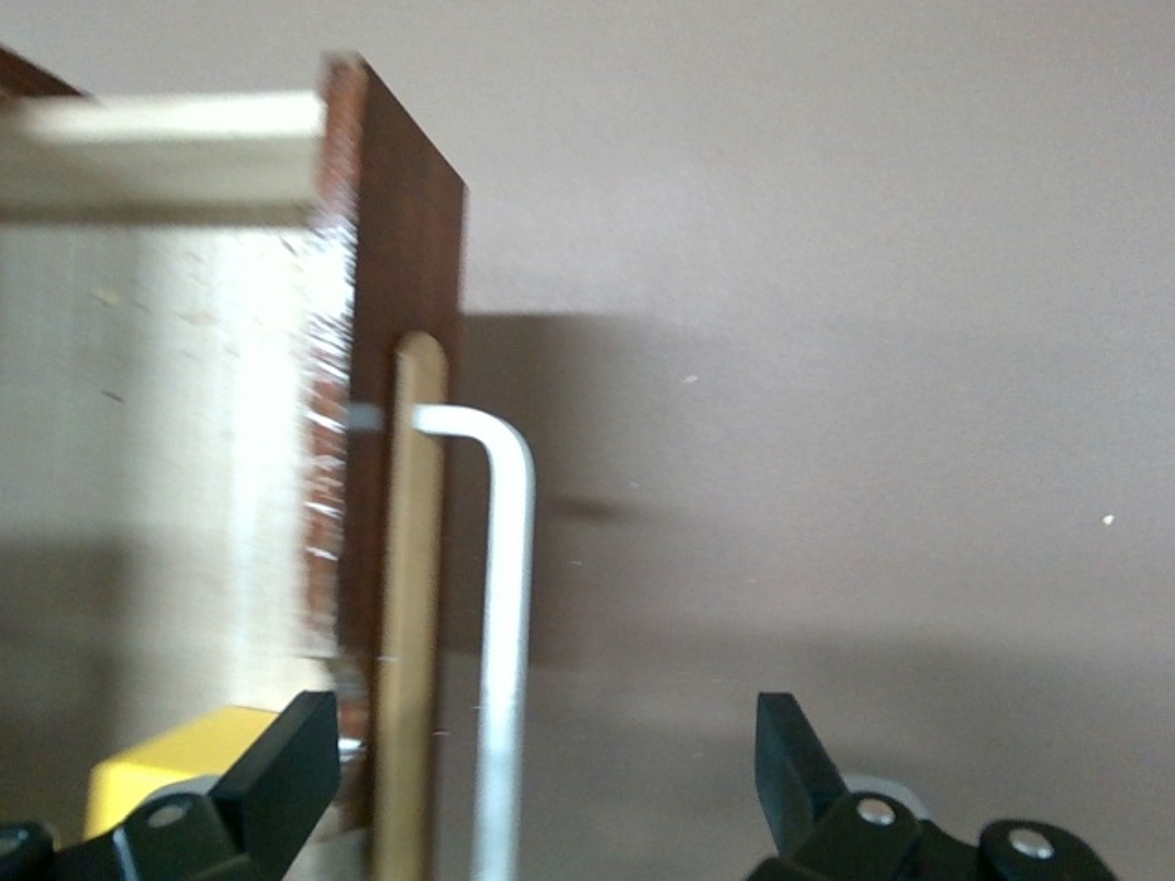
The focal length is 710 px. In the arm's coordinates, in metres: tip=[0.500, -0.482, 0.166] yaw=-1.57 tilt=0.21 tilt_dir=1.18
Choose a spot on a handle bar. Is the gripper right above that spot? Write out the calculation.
Handle bar: at (498, 624)
Spot straight below the gripper: (643, 575)
Gap right in the image ≈ -0.021 m
Gap up in the image ≈ 0.013 m, ignoring height (the point only appears below the landing spot because of the viewpoint)
Image right, in the arm's axes = (cos(yaw), sin(yaw)) = (cos(-1.57), sin(-1.57)) = (0.001, -1.000)
Image up, in the arm's axes = (-sin(yaw), cos(yaw)) = (1.000, 0.001)
Move = gap right × image right + gap up × image up = -0.021 × (0.001, -1.000) + 0.013 × (1.000, 0.001) = (0.013, 0.021) m
Target = tip + move = (0.500, -0.482) + (0.013, 0.021) = (0.513, -0.461) m
Distance to move = √(0.013² + 0.021²) = 0.025 m
Lined up (within 0.02 m)? 0.025 ≥ 0.02, so no
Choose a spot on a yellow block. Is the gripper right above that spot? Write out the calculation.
Yellow block: at (175, 764)
Spot straight below the gripper: (643, 575)
Gap right in the image ≈ -0.112 m
Gap up in the image ≈ -0.025 m
Image right, in the arm's axes = (cos(yaw), sin(yaw)) = (cos(-1.57), sin(-1.57)) = (0.001, -1.000)
Image up, in the arm's axes = (-sin(yaw), cos(yaw)) = (1.000, 0.001)
Move = gap right × image right + gap up × image up = -0.112 × (0.001, -1.000) + (-0.025) × (1.000, 0.001) = (-0.025, 0.112) m
Target = tip + move = (0.500, -0.482) + (-0.025, 0.112) = (0.475, -0.370) m
Distance to move = √((-0.025)² + 0.112²) = 0.115 m
Lined up (within 0.02 m)? 0.115 ≥ 0.02, so no
